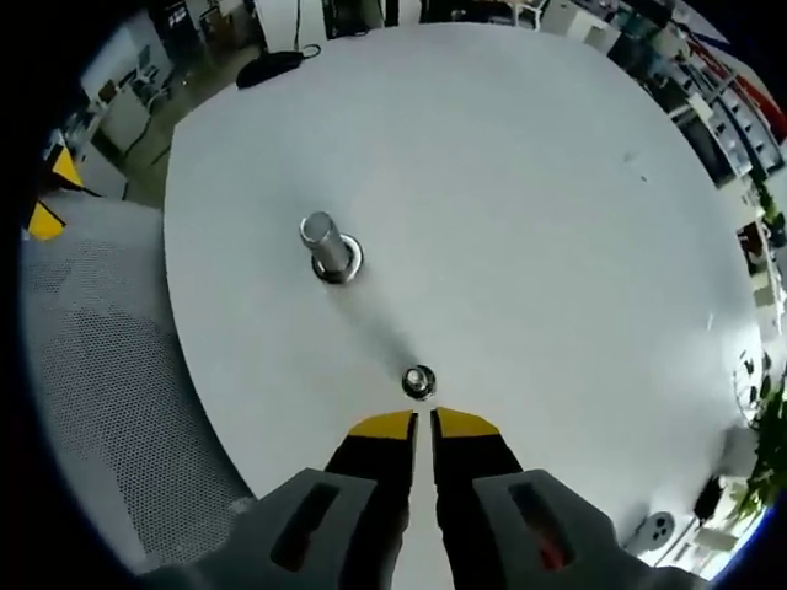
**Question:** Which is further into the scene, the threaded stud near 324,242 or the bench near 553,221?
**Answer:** The bench is farther.

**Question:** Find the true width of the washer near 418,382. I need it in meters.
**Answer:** 0.023 m wide.

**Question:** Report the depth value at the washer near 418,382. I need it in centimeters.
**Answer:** Its depth is about 16.8 cm.

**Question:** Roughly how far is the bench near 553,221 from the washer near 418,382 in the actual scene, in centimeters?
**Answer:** roughly 18.0 cm

